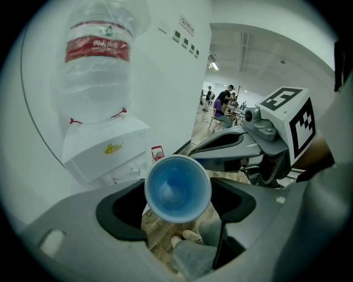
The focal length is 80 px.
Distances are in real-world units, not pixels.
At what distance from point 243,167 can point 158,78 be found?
68.8 cm

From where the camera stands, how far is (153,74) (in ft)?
1.530

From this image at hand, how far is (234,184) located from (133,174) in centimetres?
42.4

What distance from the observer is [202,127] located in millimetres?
2626

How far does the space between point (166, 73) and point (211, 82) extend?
17.908ft

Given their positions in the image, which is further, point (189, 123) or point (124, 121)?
point (189, 123)

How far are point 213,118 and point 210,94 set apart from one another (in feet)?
9.883

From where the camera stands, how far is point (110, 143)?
192mm

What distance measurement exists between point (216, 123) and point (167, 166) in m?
3.336

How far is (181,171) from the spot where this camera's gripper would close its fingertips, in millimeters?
9

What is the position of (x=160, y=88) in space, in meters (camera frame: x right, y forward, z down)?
(-0.139, 0.577, -0.398)

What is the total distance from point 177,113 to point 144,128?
2.291 ft

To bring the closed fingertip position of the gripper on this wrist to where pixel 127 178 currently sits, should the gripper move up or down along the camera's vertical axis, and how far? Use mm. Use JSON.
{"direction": "down", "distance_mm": 132}

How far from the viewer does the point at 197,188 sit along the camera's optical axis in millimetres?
101

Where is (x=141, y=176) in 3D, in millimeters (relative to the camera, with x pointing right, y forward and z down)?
(-204, 412, 202)

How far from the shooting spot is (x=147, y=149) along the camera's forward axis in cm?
33.2

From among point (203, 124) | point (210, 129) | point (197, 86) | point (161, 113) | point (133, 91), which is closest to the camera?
point (133, 91)

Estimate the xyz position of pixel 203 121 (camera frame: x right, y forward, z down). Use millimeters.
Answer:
(980, 3159, -697)

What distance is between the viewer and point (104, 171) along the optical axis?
196 millimetres

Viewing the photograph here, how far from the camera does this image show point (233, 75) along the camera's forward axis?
384.4 cm

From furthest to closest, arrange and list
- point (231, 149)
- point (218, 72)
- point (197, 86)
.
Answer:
point (218, 72)
point (197, 86)
point (231, 149)

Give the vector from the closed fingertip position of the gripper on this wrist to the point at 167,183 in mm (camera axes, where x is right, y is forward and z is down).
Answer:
(-23, 2, 10)

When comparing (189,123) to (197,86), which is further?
(189,123)

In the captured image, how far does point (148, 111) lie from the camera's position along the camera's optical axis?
0.581 metres

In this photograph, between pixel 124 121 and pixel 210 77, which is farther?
pixel 210 77

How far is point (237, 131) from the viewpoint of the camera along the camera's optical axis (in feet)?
0.389

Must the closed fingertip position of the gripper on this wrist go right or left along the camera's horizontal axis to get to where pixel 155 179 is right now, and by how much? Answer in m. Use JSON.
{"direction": "left", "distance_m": 0.037}
